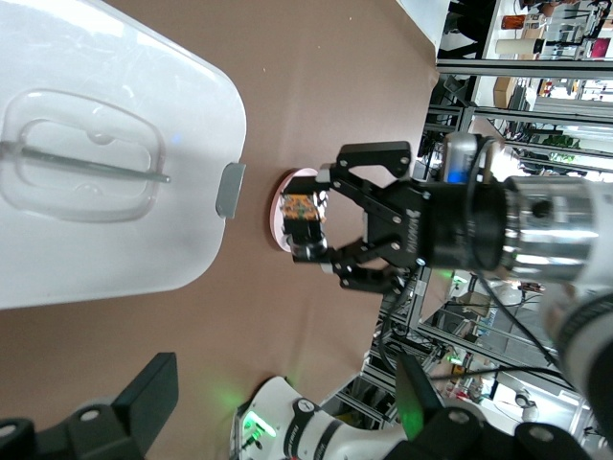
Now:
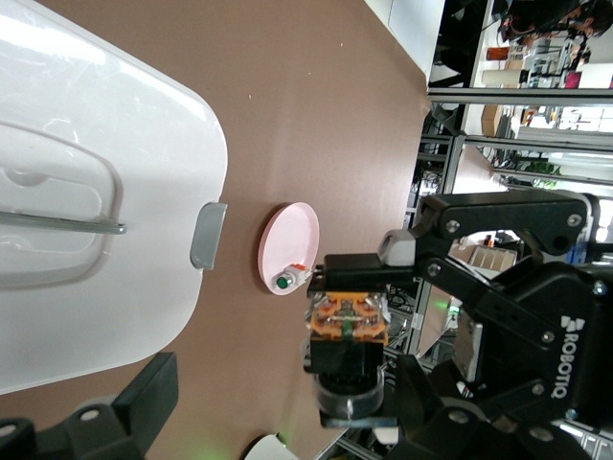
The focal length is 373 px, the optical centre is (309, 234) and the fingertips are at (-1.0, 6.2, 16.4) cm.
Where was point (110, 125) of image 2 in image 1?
[157, 98]
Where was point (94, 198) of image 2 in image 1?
[145, 156]
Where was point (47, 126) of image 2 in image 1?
[114, 99]
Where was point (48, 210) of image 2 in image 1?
[113, 164]
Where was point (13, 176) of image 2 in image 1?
[92, 137]
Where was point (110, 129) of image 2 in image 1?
[157, 101]
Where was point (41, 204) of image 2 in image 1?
[109, 159]
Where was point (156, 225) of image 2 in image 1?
[190, 179]
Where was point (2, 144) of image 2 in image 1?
[85, 113]
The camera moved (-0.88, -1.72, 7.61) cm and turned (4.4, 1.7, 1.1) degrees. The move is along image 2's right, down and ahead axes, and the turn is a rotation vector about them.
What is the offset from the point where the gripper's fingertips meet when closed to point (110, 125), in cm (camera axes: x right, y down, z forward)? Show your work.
Same point in image 1: (157, 98)
Lens distortion: small
With the camera's turn undone = (157, 98) rotated by (-4.4, -1.7, -1.1) degrees = (146, 131)
Shift in x = 146 - 110 = 36 px
Pixels from centre = 146 - 309 = -163 px
Depth = (focal length × move right - pixels from centre × move ahead) / shift = (373 × (-0.88) - (-163) × 7.61) / 36 = (-328.24 - (-1240.43)) / 36 = 912.19 / 36 = 25.3 cm
Right of the camera ≈ -13.7 cm
Down from the camera ≈ -7.5 cm
Offset = (right, down, depth) - fingertips = (-13.7, -7.5, 25.3) - (-1.0, 6.2, 16.4) = (-12.7, -13.7, 8.9) cm
Between the fingers? no
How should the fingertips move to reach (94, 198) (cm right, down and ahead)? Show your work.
Same point in image 1: (145, 156)
Lens distortion: small
With the camera's turn undone = (145, 156) rotated by (-4.4, -1.7, -1.1) degrees = (133, 188)
Shift in x = 133 - 94 = 39 px
Pixels from centre = 133 - 309 = -176 px
Depth = (focal length × move right - pixels from centre × move ahead) / shift = (373 × (-0.88) - (-176) × 7.61) / 39 = (-328.24 - (-1339.36)) / 39 = 1011.12 / 39 = 25.9 cm
Right of the camera ≈ -15.1 cm
Down from the camera ≈ -2.5 cm
Offset = (right, down, depth) - fingertips = (-15.1, -2.5, 25.9) - (-1.0, 6.2, 16.4) = (-14.1, -8.7, 9.5) cm
Between the fingers? no
